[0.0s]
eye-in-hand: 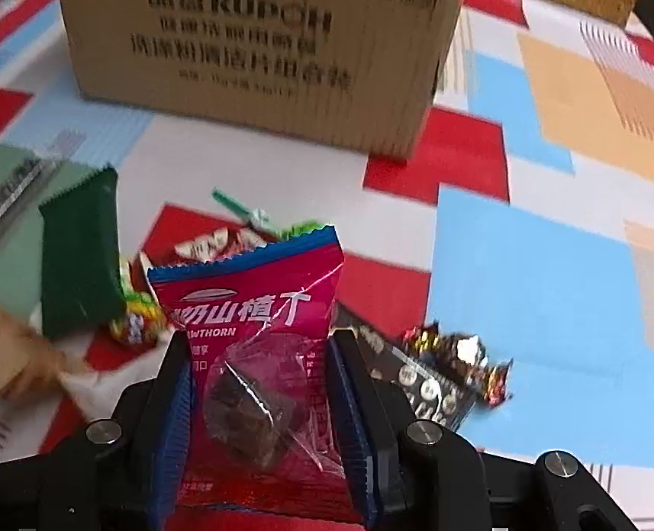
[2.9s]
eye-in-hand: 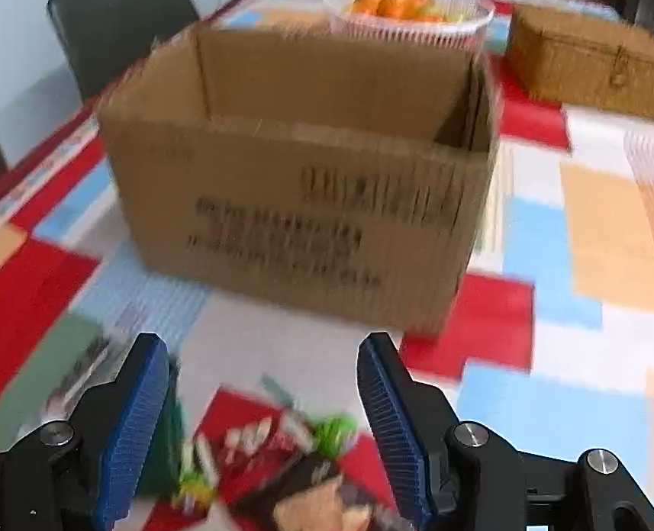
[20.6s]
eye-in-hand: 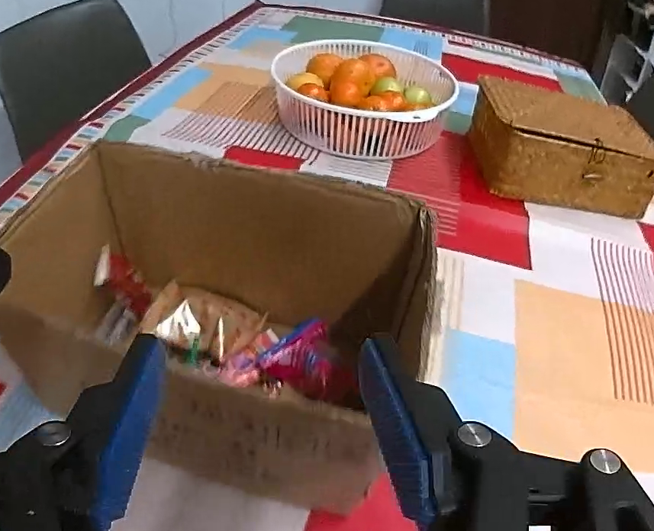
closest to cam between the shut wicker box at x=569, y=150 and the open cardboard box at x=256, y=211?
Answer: The open cardboard box
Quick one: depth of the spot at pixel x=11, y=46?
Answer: ~66.7 centimeters
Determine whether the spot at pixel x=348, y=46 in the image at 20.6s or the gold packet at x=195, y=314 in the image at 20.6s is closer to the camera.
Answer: The gold packet at x=195, y=314 in the image at 20.6s
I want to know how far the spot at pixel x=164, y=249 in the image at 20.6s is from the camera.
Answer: ~35.0 centimeters
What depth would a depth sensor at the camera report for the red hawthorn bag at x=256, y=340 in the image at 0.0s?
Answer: ~10.9 centimeters
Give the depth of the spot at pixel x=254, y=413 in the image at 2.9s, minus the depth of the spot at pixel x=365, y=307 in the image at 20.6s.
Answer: -5.4 centimeters
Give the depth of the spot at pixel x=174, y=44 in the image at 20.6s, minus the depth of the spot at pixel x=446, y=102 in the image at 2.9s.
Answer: 124.9 centimeters
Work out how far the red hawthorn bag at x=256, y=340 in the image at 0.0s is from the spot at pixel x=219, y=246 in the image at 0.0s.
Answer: ~11.7 centimeters
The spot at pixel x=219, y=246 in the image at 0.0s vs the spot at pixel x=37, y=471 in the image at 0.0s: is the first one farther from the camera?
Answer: Yes
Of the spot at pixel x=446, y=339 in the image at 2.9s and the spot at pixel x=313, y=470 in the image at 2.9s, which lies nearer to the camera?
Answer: The spot at pixel x=313, y=470 in the image at 2.9s
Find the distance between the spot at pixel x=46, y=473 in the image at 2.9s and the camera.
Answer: ~6.7 centimeters
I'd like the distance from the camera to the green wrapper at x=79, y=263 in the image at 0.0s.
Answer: ~20.3 centimeters
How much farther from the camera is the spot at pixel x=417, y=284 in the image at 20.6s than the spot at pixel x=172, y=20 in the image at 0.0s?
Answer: 4.6 centimeters
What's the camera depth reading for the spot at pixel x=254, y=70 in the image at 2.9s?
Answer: ~35.6 centimeters
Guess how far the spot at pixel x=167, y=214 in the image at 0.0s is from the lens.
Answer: ~24.8 centimeters
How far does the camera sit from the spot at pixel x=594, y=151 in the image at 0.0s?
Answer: ~33.7 centimeters
